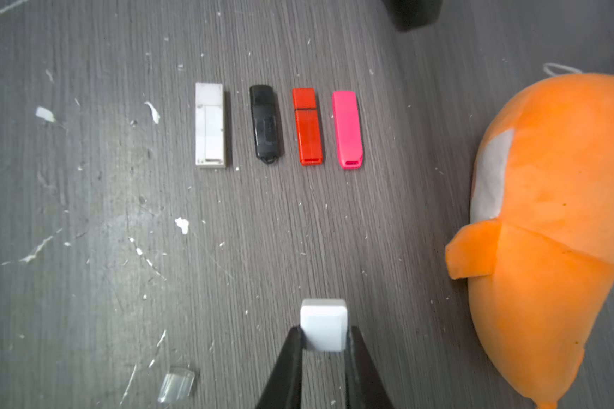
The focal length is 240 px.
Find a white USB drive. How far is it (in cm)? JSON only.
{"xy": [210, 141], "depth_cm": 16.1}
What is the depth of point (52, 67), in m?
0.155
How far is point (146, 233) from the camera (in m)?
0.152
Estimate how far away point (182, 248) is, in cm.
15.4
